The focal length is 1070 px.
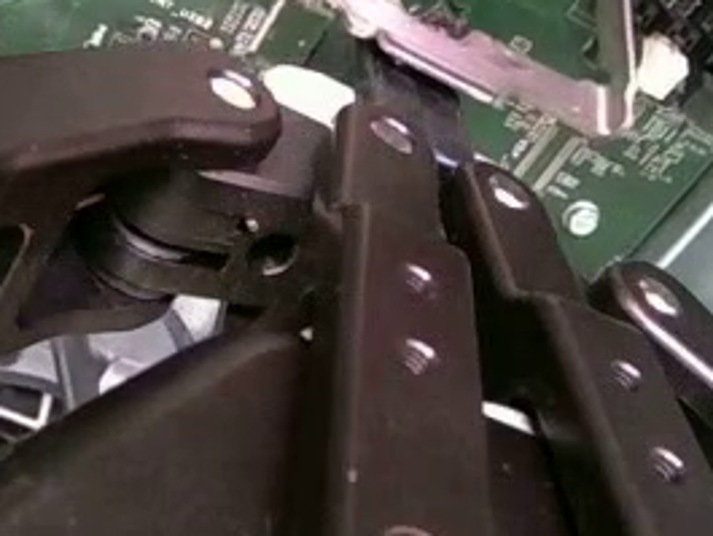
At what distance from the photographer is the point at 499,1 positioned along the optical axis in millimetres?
200

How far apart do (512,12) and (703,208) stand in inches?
2.40

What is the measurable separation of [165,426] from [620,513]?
0.113ft

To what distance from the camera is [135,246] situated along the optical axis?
0.11 m

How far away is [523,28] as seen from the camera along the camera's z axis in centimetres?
20.4

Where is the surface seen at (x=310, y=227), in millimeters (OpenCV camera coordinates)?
(-5, -4, 109)

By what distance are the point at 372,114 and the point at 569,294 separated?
0.03m

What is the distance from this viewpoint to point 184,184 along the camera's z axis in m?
0.11

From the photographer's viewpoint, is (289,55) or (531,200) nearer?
(531,200)

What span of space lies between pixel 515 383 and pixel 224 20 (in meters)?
0.12

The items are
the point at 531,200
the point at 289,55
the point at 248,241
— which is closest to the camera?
the point at 248,241

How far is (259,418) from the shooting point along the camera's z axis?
0.08 m

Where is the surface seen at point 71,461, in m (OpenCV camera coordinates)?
(-0.018, 0.012, 0.068)

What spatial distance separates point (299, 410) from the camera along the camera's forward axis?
8.1 centimetres

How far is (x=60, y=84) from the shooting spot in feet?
0.32

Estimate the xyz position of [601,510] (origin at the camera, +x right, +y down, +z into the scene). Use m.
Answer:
(0.018, 0.018, 0.085)

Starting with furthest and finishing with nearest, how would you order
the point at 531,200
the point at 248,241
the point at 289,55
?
1. the point at 289,55
2. the point at 531,200
3. the point at 248,241

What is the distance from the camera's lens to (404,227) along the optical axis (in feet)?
0.33

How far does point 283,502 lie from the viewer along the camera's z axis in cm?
7.3

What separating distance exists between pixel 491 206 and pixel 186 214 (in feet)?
0.12

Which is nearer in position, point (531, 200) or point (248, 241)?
point (248, 241)

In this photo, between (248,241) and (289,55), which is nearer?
(248,241)
